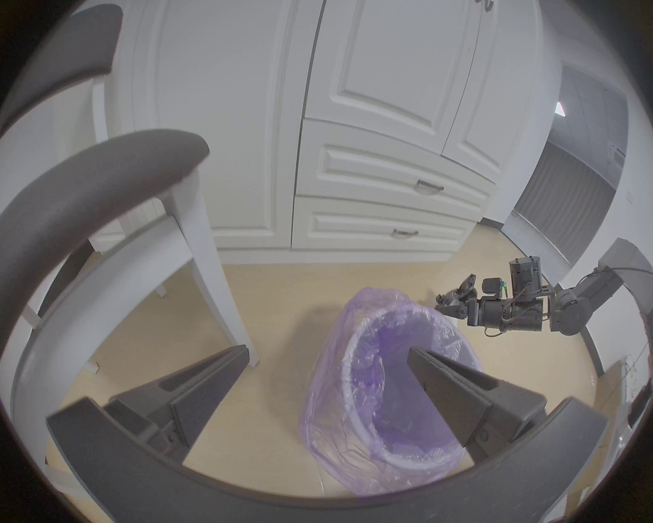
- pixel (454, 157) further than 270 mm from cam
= yes
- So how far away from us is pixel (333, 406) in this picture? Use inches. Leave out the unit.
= 6.3
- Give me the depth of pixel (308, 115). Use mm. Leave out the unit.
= 306
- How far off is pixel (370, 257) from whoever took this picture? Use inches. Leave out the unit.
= 26.7
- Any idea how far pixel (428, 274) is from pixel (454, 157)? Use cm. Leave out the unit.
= 48.7
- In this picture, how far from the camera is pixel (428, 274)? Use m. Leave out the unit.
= 0.719
